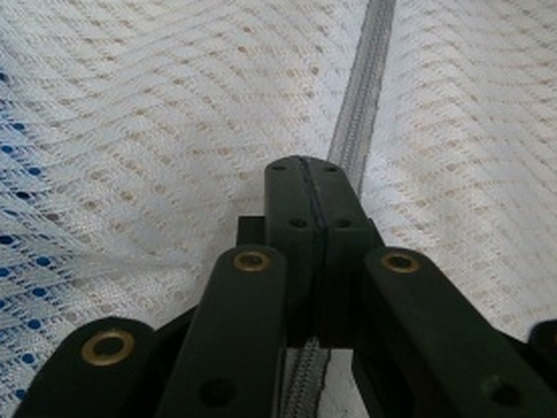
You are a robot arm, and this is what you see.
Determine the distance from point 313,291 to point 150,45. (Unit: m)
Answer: ~0.075 m
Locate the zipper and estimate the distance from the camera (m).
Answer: 362,114, 0.112 m
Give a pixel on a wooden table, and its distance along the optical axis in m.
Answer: Wooden table not visible
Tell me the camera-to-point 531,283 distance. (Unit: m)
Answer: ~0.103 m
